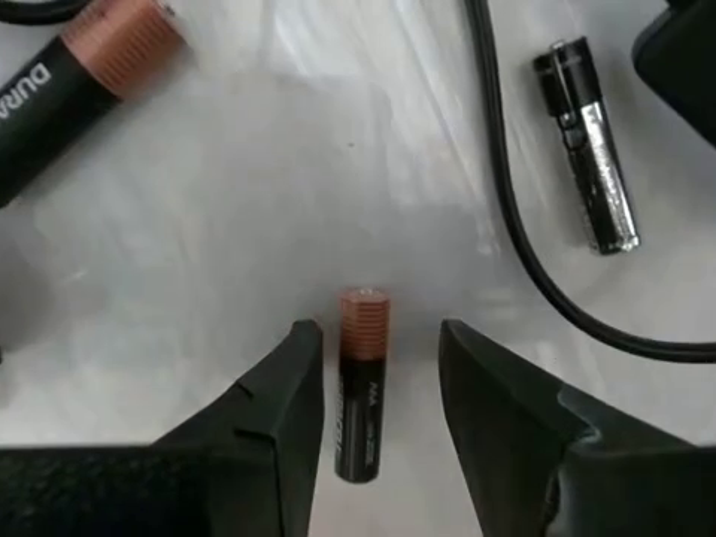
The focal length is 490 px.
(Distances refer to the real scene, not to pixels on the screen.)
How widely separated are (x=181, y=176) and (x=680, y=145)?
11.0 cm

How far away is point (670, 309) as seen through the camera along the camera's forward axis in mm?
120

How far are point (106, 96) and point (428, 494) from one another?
118 mm

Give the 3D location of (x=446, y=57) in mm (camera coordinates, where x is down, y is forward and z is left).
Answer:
(-44, 101, -18)

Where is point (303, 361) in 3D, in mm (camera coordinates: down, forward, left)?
(16, 83, 9)

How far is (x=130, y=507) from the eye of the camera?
36 mm

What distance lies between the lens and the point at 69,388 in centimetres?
11.0

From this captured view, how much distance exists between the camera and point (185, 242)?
4.13 inches

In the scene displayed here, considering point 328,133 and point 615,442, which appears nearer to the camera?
point 615,442

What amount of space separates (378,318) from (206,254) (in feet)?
0.13

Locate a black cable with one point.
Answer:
(522, 240)

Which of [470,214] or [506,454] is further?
[470,214]

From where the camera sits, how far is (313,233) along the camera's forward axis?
0.11 metres

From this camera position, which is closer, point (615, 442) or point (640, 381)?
point (615, 442)

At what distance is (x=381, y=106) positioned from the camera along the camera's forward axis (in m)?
0.10

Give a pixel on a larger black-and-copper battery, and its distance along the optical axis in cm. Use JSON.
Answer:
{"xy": [46, 96], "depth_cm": 8.7}

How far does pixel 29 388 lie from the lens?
109 millimetres

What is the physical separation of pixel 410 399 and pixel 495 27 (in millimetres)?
85

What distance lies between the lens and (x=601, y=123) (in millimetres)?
101
